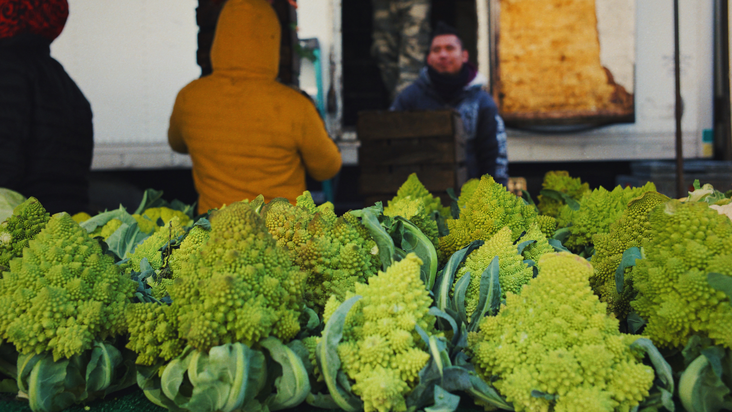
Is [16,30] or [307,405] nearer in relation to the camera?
[307,405]

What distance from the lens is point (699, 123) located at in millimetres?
4504

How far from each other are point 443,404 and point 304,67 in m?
4.36

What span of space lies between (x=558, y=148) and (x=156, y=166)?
12.8 feet

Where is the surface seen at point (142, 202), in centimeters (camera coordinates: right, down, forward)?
(-83, -1, 176)

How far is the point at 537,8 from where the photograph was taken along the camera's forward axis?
4320 mm

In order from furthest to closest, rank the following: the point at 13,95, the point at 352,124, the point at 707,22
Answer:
the point at 352,124, the point at 707,22, the point at 13,95

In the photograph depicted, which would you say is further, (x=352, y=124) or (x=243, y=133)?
(x=352, y=124)

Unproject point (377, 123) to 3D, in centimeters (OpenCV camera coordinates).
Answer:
(6, -43, 249)

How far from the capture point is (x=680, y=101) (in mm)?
2293

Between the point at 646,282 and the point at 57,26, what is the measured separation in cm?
228

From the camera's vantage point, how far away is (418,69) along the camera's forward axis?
4930 millimetres

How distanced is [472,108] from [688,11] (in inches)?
117

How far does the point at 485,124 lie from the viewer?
300 centimetres

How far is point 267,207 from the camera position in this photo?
3.31ft

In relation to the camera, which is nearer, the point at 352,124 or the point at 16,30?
the point at 16,30

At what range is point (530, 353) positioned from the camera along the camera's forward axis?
73 cm

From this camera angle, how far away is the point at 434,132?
2.45 m

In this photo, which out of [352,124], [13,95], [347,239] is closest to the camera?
[347,239]

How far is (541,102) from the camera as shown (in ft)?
14.5

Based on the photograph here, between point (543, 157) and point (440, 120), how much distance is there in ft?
8.46

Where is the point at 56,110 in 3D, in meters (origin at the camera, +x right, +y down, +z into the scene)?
(-1.26, -0.39, 1.93)

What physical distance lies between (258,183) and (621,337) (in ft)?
5.25
